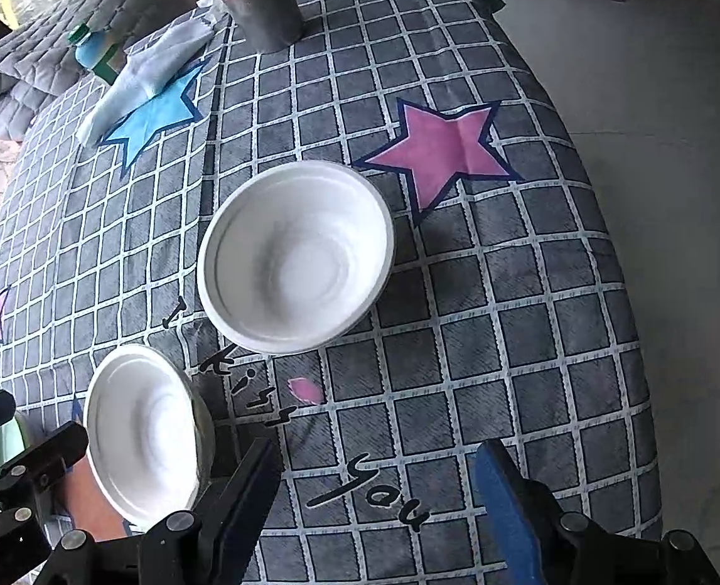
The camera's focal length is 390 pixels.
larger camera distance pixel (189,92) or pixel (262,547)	pixel (189,92)
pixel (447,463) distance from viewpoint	20.2 centimeters
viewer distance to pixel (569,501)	17.5 centimeters
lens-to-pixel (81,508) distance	24.3 centimeters
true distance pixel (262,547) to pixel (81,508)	19.6 centimeters
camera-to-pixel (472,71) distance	26.7 centimeters
